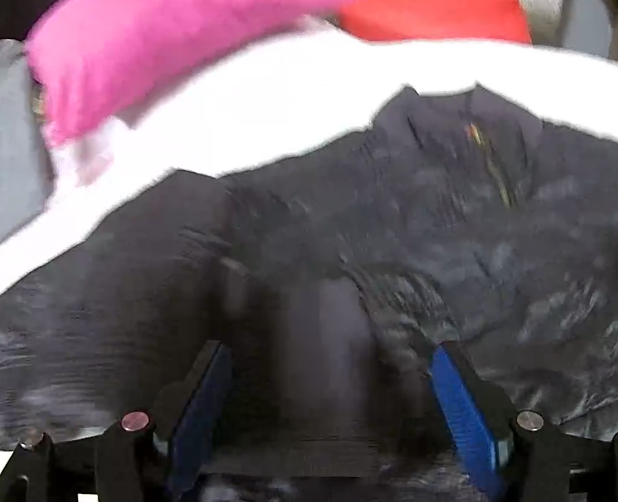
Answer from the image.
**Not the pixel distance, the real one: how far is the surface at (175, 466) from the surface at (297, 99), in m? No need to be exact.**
0.42 metres.

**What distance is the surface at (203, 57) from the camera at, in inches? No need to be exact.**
15 inches.

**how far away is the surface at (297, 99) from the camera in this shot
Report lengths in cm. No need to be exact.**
42 centimetres.

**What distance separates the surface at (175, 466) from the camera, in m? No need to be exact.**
0.07 metres.

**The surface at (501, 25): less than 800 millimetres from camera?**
Yes.

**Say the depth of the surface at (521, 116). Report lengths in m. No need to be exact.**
0.30 metres.

